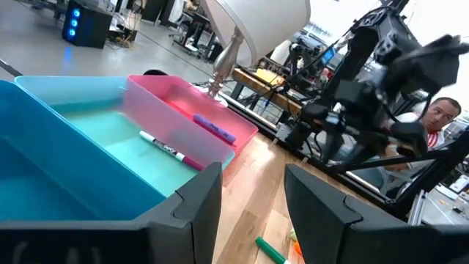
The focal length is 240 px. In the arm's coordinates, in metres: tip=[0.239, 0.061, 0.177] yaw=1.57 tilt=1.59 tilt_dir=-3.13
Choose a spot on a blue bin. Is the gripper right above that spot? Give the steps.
Blue bin: at (44, 153)
Where the gripper would land: below the image
Offset right in the image ≈ -0.175 m
Offset up in the image ≈ 0.143 m
Image right, in the arm's axes = (cos(yaw), sin(yaw)) = (cos(1.57), sin(1.57)) = (0.001, 1.000)
Image up, in the arm's axes = (-sin(yaw), cos(yaw)) = (-1.000, 0.001)
Move = offset right * image right + offset up * image up = -0.175 * (0.001, 1.000) + 0.143 * (-1.000, 0.001) = (-0.143, -0.175) m
New position = tip + move = (0.239, 0.061) + (-0.143, -0.175) = (0.096, -0.114) m
Distance to move = sqrt((-0.143)^2 + (-0.175)^2) = 0.226 m
Lined up (within 0.02 m)? 0.226 >= 0.02, so no
